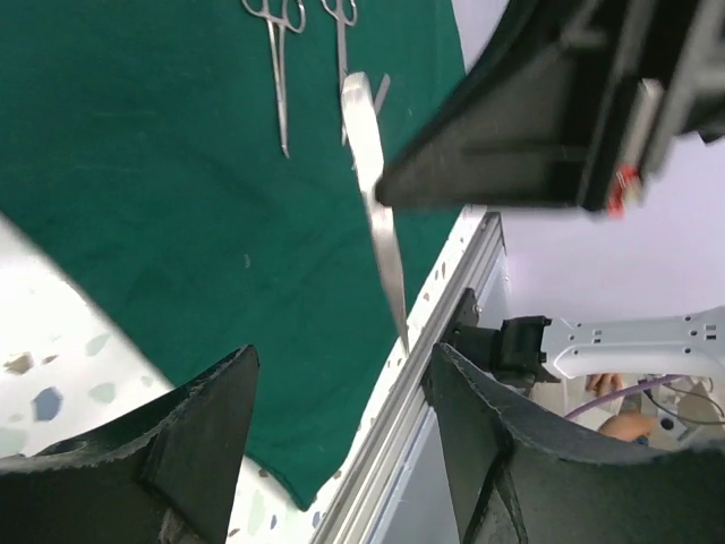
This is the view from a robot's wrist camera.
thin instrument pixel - column 380, row 227
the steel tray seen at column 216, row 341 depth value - Steel tray not found.
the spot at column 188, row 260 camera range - 26.9 centimetres.
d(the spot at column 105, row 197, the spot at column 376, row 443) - 37.2 centimetres.
